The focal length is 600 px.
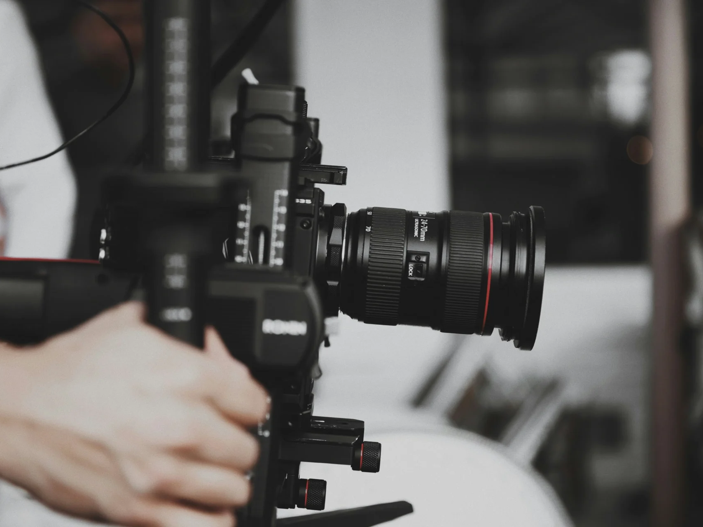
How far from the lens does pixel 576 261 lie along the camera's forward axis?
86.3 inches

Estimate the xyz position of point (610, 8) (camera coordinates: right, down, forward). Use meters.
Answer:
(0.96, -0.94, 2.21)

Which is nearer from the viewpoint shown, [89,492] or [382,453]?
[89,492]

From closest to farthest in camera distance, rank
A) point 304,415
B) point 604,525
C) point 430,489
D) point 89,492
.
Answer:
1. point 89,492
2. point 304,415
3. point 430,489
4. point 604,525

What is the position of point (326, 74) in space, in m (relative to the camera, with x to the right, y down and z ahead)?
(-0.09, -0.66, 2.06)

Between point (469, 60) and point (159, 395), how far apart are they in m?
2.19

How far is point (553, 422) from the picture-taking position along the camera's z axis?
1799 mm

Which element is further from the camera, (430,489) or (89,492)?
(430,489)

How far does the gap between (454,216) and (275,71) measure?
1.71m

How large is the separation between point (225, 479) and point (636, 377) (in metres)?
2.18

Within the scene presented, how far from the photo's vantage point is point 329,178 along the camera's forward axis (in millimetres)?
516

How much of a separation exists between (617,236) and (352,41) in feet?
3.95

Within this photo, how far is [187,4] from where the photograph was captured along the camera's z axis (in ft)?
0.94

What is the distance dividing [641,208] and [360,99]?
1.13m

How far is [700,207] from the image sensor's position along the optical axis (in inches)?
81.6

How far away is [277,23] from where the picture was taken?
83.0 inches

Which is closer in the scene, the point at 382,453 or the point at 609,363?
the point at 382,453

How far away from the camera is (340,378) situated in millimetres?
2111

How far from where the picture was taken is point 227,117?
1920mm

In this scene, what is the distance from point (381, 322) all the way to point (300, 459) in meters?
0.15

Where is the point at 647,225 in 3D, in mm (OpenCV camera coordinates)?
(1080, -138, 2185)

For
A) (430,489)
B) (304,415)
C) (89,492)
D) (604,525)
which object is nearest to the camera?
(89,492)

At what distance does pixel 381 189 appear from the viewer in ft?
6.82
